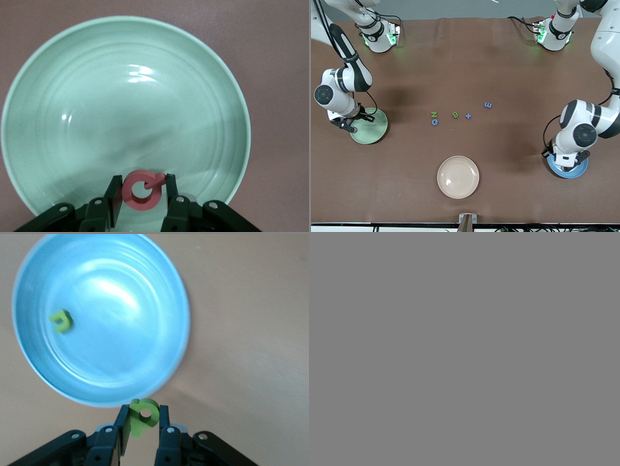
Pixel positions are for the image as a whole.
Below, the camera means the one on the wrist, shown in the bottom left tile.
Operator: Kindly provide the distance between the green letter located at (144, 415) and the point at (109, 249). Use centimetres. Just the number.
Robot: 17.7
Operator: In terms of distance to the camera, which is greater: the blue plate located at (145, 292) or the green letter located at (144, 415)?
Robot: blue plate
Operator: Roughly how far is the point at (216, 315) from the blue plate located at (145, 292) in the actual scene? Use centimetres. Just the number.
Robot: 8.6
